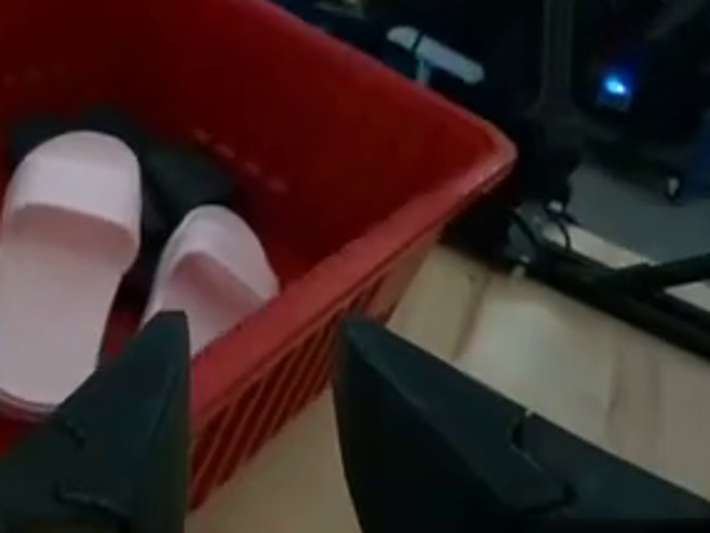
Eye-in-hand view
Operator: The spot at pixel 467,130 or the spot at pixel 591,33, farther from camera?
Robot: The spot at pixel 591,33.
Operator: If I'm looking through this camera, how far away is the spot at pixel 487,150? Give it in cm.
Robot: Around 63.5 cm.
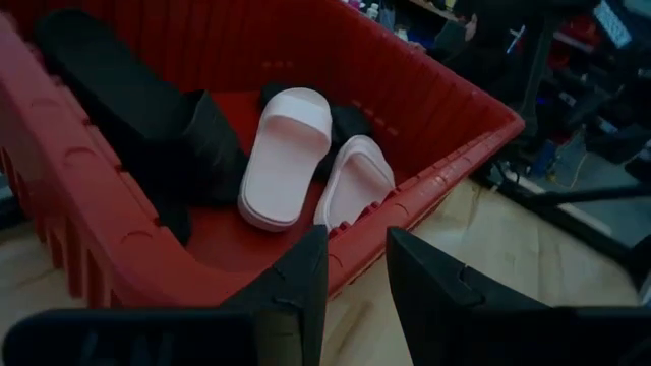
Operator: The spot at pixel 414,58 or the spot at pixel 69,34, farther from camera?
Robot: The spot at pixel 414,58.
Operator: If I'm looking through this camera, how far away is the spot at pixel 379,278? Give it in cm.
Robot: Around 40.4 cm.
